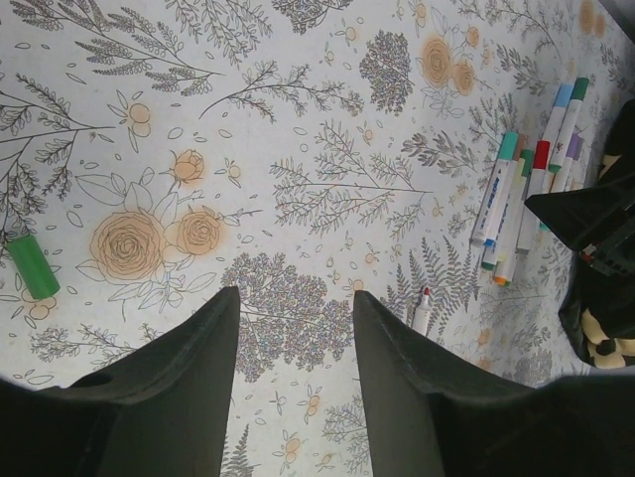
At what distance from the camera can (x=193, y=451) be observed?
0.084m

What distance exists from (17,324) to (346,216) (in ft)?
0.713

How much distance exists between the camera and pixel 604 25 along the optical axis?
549 mm

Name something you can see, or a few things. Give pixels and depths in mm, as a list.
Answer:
- loose green cap [33, 264]: 198 mm

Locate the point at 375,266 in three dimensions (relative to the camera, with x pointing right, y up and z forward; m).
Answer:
(0.047, -0.023, 0.352)

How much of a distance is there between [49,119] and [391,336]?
0.639 feet

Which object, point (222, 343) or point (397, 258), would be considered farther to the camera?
point (397, 258)

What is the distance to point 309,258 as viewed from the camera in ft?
1.012

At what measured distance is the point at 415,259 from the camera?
382 millimetres

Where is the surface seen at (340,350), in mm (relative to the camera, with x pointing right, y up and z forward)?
(18, -89, 340)

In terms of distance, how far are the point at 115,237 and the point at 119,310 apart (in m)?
0.041

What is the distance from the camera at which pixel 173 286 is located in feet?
0.817

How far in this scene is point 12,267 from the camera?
19.9 cm

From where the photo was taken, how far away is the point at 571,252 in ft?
1.912

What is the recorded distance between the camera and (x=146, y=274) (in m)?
0.238

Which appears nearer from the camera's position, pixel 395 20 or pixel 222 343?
pixel 222 343

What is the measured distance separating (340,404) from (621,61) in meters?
0.603
